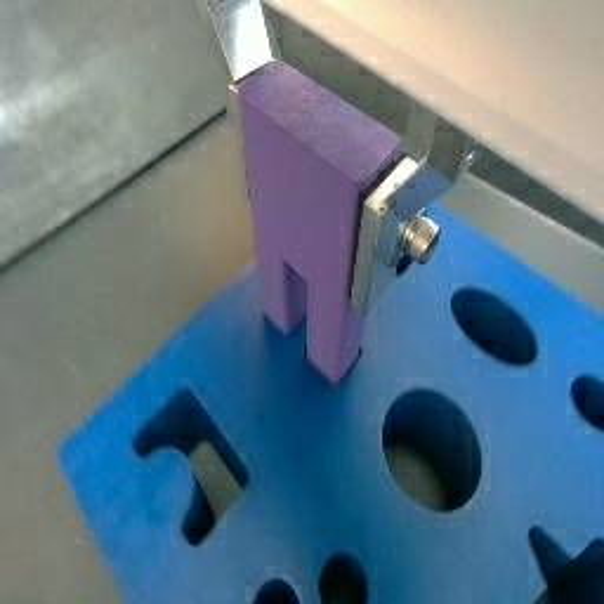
From where the picture was taken, point (x=286, y=305) is about 17.7cm away.
From where the picture was taken, point (x=201, y=402) is about 17.5cm away.
The estimated depth of point (x=314, y=189) from the camera is 12.0cm.
Along the camera's viewing axis, point (x=189, y=392) is 18.0cm out.
Out of point (x=53, y=428) and point (x=546, y=378), closest to the camera is point (x=546, y=378).
In camera coordinates, point (x=583, y=562) has a depth of 14.5cm.
